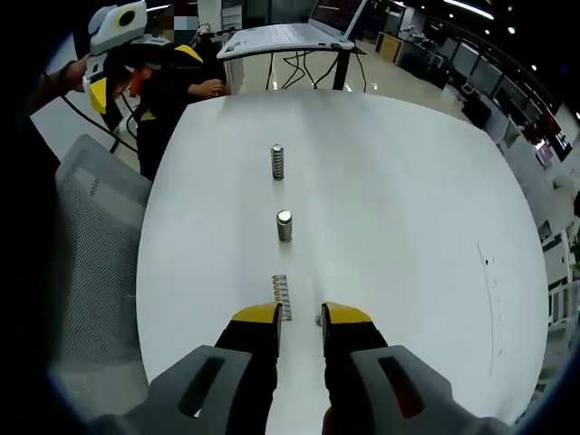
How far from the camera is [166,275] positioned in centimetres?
19.7

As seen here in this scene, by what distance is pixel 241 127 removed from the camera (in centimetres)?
31.8

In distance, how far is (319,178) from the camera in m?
0.271

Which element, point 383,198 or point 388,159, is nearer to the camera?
point 383,198

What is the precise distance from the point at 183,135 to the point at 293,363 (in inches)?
16.68

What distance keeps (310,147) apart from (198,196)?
0.630ft

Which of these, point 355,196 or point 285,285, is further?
point 355,196

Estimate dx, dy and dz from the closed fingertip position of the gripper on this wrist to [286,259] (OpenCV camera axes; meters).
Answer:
(-0.016, -0.018, 0.093)

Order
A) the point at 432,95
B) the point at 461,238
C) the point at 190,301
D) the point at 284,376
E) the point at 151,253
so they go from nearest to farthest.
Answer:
the point at 284,376 → the point at 190,301 → the point at 151,253 → the point at 461,238 → the point at 432,95

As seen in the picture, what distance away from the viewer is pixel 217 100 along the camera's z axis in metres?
0.370

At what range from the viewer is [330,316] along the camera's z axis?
0.289 ft

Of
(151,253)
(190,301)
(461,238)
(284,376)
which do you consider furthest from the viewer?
(461,238)

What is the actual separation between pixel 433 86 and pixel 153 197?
17.196ft

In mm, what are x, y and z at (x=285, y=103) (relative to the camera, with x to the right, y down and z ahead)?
(-25, -255, 360)

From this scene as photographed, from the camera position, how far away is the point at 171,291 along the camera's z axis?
0.190 m

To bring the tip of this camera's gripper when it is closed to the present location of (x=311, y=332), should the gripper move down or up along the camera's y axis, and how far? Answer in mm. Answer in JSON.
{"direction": "down", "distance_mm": 58}

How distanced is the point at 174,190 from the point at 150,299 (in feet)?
0.545

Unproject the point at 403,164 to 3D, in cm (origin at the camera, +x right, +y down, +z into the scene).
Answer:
(19.3, -10.4, 30.1)

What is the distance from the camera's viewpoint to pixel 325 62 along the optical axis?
2.328 meters

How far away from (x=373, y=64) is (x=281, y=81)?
238.6 cm

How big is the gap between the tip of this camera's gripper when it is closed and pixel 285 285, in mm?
82

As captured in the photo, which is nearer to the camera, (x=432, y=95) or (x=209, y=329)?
(x=209, y=329)

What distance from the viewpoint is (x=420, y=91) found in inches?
92.73

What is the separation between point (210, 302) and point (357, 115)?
1.408 feet

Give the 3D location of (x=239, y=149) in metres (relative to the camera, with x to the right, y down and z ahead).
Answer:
(-0.096, -0.120, 0.292)

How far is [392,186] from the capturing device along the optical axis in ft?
0.903

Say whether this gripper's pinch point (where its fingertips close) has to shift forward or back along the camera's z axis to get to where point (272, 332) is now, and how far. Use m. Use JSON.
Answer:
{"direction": "back", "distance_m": 0.048}
